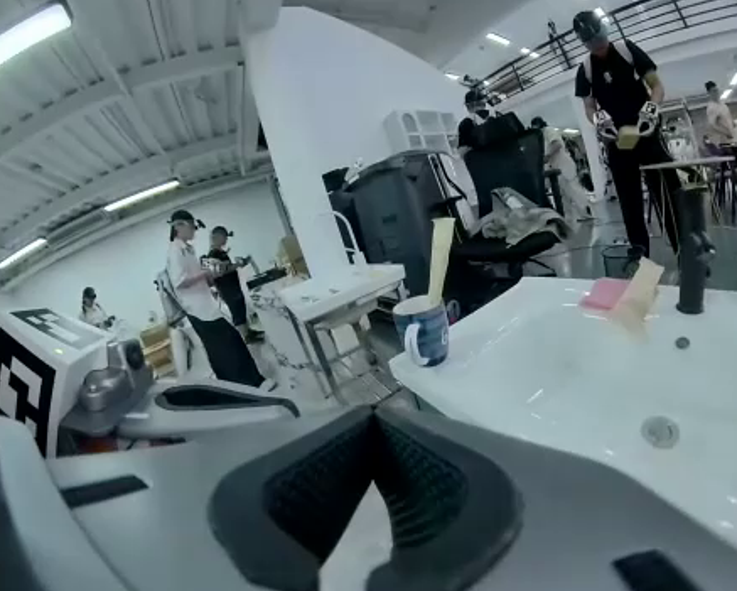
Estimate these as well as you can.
1. I'd like the distance from the camera to the surface at (439,76). Give it in metres. Use a full sentence.
In camera coordinates, the surface at (439,76) has a depth of 2.9 m.
2. Range to the surface at (417,81), in metres? Use a full sentence.
Measured from the camera, the surface at (417,81) is 2.7 m away.
3. What distance separates the surface at (292,178) from the surface at (417,81), in metres? Use a full sentence.
The segment joining the surface at (292,178) and the surface at (417,81) has a length of 2.6 m.
